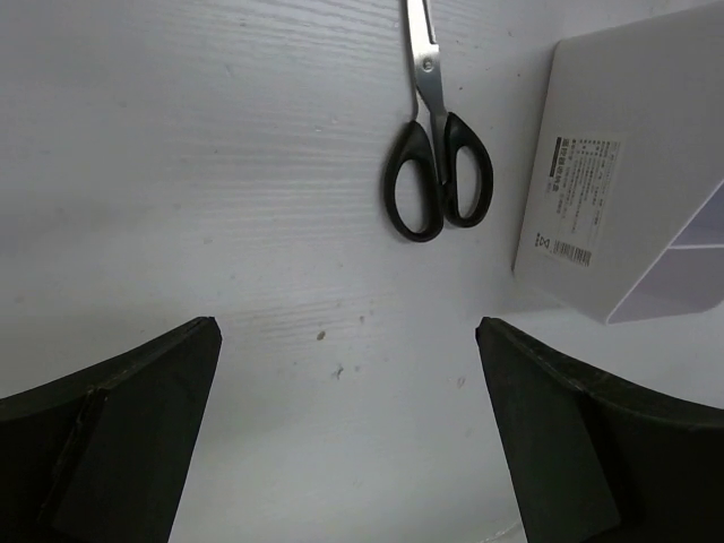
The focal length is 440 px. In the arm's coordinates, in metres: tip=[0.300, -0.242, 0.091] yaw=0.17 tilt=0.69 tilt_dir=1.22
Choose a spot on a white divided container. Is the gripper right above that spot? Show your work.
White divided container: pixel (622, 238)
Going straight down, the gripper lands at: (290, 265)
Offset right in the picture ≈ 0.142 m
Offset up in the picture ≈ 0.016 m
Picture right, in the arm's axes = (cos(yaw), sin(yaw)) = (cos(0.17), sin(0.17)) = (0.986, 0.169)
Picture up, in the arm's axes = (-sin(yaw), cos(yaw)) = (-0.169, 0.986)
Move = offset right · picture right + offset up · picture up = 0.142 · (0.986, 0.169) + 0.016 · (-0.169, 0.986) = (0.137, 0.040) m
Goal = tip + move = (0.300, -0.242) + (0.137, 0.040) = (0.437, -0.202) m
Distance to move = √(0.137² + 0.040²) = 0.143 m
Lined up (within 0.02 m)? 0.143 ≥ 0.02, so no
